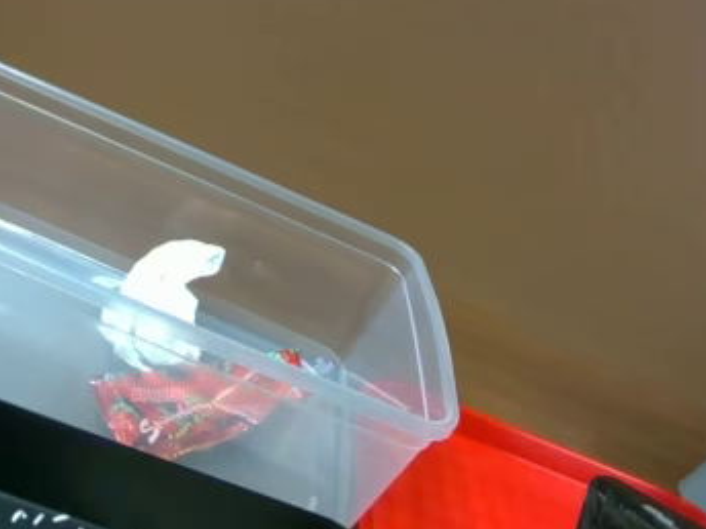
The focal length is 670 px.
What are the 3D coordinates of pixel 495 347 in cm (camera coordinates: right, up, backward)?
(12.7, -7.6, -62.6)

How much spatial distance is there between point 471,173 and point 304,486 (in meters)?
0.386

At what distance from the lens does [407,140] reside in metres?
0.592

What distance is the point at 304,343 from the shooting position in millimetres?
453

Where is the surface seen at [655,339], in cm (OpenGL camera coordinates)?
(29.2, -7.4, -69.2)

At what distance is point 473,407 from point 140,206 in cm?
28.7

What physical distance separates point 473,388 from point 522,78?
257 millimetres

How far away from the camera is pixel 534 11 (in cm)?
55.1

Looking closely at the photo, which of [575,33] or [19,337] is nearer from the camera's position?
[19,337]

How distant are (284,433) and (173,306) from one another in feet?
0.412

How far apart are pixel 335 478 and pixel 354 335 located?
0.542ft

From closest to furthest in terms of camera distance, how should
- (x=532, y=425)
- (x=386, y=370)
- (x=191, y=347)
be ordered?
(x=191, y=347)
(x=386, y=370)
(x=532, y=425)

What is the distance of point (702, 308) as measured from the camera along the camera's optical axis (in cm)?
67.8

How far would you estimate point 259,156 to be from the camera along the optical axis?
1.943 feet

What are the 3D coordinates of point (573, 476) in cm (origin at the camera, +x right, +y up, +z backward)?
(15.3, -15.0, -48.8)

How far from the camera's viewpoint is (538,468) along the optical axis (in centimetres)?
48.0

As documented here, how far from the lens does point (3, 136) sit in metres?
0.384

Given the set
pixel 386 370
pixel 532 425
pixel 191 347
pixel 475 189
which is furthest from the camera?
pixel 475 189

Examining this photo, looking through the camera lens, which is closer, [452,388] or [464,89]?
[452,388]

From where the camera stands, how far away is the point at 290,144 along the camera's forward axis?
1.931 feet

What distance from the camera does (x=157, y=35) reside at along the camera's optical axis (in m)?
0.542

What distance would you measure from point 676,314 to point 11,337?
0.615 metres

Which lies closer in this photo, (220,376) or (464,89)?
(220,376)
